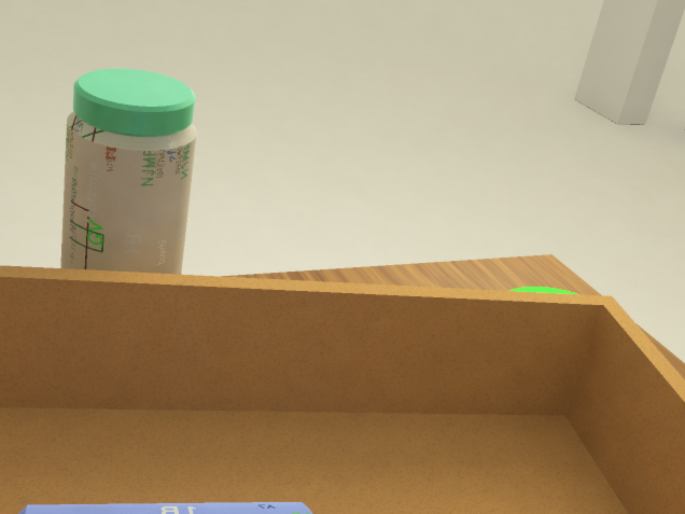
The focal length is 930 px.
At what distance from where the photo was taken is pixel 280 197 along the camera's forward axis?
2.25 metres

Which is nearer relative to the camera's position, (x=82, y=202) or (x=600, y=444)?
(x=82, y=202)

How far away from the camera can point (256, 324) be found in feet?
1.47

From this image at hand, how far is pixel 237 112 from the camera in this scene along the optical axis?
272.3 centimetres

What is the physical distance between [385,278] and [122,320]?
24.0cm

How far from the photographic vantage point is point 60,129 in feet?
7.81

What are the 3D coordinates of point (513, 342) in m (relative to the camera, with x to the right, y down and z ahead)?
(0.089, 0.044, 0.487)

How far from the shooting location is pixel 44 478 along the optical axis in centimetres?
40.6

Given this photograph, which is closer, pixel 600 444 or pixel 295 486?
pixel 295 486

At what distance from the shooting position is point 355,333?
464 mm

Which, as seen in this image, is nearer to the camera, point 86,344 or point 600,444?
point 86,344

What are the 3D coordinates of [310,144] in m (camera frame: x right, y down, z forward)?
(-0.088, -0.311, 2.594)

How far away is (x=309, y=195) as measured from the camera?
228.7 cm

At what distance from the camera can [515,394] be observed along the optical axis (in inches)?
19.88

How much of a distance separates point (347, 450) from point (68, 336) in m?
0.14

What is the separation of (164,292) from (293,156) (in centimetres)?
208.4

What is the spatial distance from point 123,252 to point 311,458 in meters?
0.14
